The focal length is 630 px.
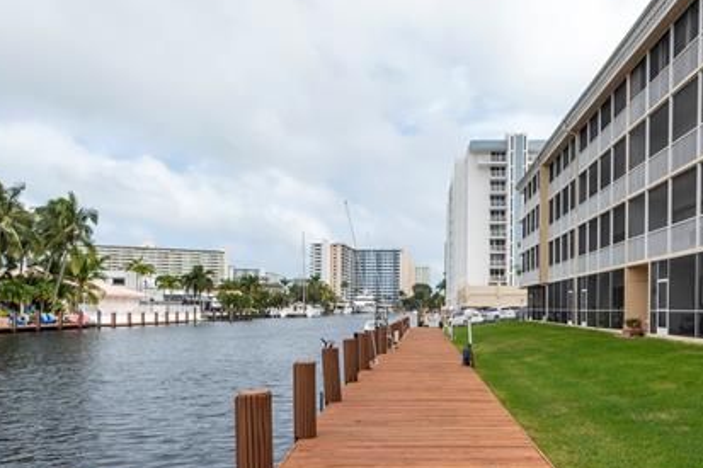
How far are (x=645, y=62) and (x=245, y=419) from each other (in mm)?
28095

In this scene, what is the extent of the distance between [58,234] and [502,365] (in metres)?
57.2

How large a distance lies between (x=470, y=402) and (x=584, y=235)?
26.0 m

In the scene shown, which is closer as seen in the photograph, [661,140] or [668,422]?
[668,422]

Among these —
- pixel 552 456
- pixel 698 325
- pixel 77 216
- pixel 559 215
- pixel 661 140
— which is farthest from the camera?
pixel 77 216

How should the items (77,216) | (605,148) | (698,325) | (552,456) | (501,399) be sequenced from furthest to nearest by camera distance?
(77,216) > (605,148) > (698,325) > (501,399) > (552,456)

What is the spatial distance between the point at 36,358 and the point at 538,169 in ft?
120

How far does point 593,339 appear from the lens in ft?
80.7

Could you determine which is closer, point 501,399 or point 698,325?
point 501,399

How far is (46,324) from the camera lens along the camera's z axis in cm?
6227

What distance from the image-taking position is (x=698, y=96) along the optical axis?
21.9m

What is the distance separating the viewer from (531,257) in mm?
50474

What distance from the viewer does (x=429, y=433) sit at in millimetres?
9956

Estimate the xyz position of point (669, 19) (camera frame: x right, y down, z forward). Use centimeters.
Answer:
(1277, -852, 2499)

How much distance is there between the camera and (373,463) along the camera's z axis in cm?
806

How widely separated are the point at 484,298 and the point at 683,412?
46.9 m

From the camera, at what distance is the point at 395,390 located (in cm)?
1497

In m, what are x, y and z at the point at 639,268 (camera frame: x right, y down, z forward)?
(13.31, 1.61, 28.39)

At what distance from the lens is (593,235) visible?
34648 mm

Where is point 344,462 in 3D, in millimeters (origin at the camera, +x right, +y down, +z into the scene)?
(-68, 2989, 8152)

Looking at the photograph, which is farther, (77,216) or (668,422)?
(77,216)

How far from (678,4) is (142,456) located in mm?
24095

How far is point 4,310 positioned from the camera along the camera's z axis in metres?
64.5
